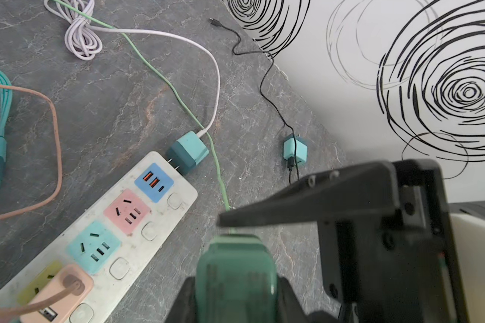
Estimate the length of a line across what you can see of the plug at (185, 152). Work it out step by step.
Physical span ≈ 4.0 cm
Opposite edges: (176, 141), (196, 165)
Span in the image = √((196 − 176)² + (165 − 141)²) = 31 px
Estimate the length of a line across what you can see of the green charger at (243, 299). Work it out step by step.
Physical span ≈ 2.5 cm
Opposite edges: (195, 299), (276, 299)
Span in the image = 276 − 195 = 81 px
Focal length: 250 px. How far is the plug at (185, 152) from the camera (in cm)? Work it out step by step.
Depth = focal length × physical span / span in the image = 250 × 4.0 / 31 = 32.3 cm
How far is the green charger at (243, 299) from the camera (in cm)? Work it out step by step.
Depth = focal length × physical span / span in the image = 250 × 2.5 / 81 = 7.7 cm
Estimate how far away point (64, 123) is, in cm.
29.4
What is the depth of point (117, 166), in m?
0.306
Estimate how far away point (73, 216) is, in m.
0.261
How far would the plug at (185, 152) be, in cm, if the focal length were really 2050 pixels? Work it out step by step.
Depth = focal length × physical span / span in the image = 2050 × 4.0 / 31 = 264.5 cm
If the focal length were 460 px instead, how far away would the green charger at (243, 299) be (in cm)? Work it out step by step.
Depth = focal length × physical span / span in the image = 460 × 2.5 / 81 = 14.2 cm
